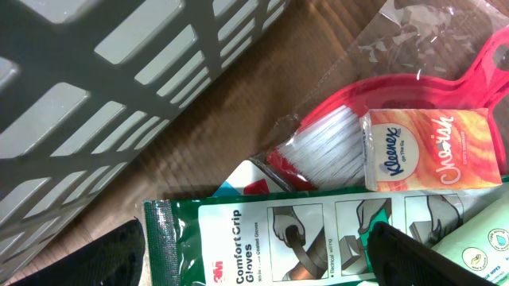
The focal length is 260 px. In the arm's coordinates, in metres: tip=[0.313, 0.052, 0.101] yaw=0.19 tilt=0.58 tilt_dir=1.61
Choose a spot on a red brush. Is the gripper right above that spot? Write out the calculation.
Red brush: pixel (316, 160)
Going straight down, the gripper lands at: (242, 205)
Gap right in the image ≈ 0.057 m
Gap up in the image ≈ 0.034 m
Image right, in the arm's axes = (cos(yaw), sin(yaw)) = (cos(0.19), sin(0.19)) = (0.982, 0.189)
Image up, in the arm's axes = (-sin(yaw), cos(yaw)) = (-0.189, 0.982)
Move = gap right · image right + gap up · image up = 0.057 · (0.982, 0.189) + 0.034 · (-0.189, 0.982) = (0.050, 0.044) m
New position = tip + move = (0.313, 0.052) + (0.050, 0.044) = (0.363, 0.096) m
Distance to move = √(0.050² + 0.044²) = 0.067 m
Lined up (within 0.02 m)? 0.067 ≥ 0.02, so no
